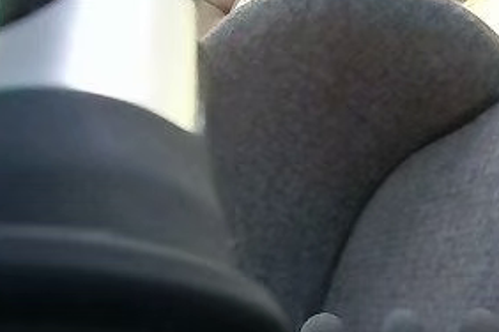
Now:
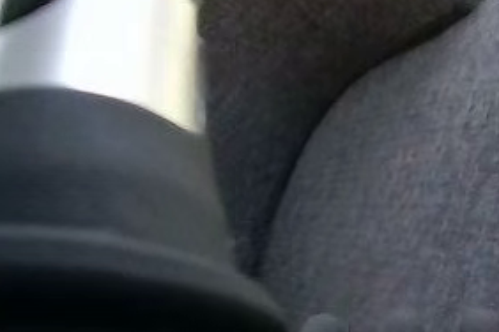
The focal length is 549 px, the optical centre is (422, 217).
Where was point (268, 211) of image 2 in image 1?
[323, 286]
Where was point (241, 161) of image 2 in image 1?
[299, 241]
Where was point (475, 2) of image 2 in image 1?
out of view
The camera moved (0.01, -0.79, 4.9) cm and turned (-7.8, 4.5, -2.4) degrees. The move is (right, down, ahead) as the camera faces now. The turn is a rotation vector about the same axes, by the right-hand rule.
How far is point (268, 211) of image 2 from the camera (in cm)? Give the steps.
Match in image 1: (323, 286)
Lens distortion: small
Without the rotation = (323, 286) rotated by (7.8, -4.5, 2.4) degrees = (277, 206)
Parallax in x = 277 − 268 = 9 px, too small to triangulate
Depth ≈ 85.7 cm
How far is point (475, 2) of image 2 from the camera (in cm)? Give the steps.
Match in image 1: out of view, so can't triangulate
Depth ≈ 65.3 cm
